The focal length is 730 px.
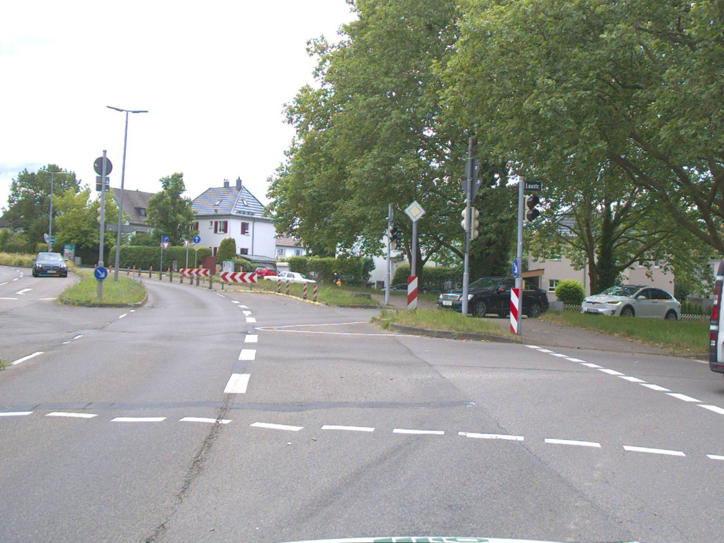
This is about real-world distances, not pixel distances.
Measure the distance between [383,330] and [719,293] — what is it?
8.66 metres

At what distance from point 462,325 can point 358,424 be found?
9.48m

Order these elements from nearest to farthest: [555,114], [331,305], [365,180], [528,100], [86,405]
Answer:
[86,405], [528,100], [555,114], [331,305], [365,180]

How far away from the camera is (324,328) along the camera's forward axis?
704 inches

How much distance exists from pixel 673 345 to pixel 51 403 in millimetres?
13460

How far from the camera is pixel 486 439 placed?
6637 millimetres

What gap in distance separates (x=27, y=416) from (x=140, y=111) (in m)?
30.5

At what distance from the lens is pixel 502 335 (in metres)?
15.9

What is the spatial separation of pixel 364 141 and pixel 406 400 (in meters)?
30.8

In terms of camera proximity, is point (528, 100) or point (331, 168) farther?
point (331, 168)

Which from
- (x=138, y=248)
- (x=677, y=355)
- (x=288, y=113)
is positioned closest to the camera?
(x=677, y=355)

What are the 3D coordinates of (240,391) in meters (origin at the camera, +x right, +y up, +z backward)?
(-1.46, -1.38, -8.88)

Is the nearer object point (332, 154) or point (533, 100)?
point (533, 100)

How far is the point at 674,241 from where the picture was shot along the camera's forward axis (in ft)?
147

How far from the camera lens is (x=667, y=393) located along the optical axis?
9.69 metres

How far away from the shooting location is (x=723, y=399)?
9.58 meters

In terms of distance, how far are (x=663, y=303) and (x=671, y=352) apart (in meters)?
15.7

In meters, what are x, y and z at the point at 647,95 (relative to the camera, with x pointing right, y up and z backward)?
(6.58, 3.88, -16.57)

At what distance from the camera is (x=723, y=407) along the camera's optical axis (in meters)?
8.97

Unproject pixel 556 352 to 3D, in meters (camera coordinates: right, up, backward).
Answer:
(3.81, -1.51, -14.17)

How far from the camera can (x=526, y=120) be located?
63.8 ft

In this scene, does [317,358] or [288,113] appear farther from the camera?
[288,113]

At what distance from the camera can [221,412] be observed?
25.0 feet
